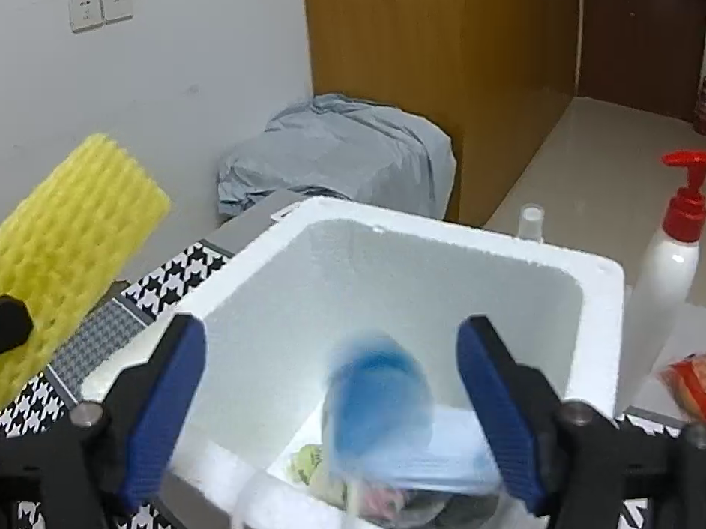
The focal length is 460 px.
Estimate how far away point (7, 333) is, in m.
0.12
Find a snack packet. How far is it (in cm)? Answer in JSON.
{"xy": [701, 384], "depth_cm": 24.8}
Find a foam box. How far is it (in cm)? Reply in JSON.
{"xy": [339, 272], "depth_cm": 26.0}
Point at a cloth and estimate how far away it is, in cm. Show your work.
Location: (339, 147)
Endpoints: (227, 154), (454, 156)
Apparent span = sqrt((454 - 227)^2 + (156 - 154)^2) = 227 px
True span: about 69.5 cm
Depth = focal length * true span / apparent span = 460 * 69.5 / 227 = 140.8 cm
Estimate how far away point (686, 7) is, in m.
2.40
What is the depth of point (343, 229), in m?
0.25
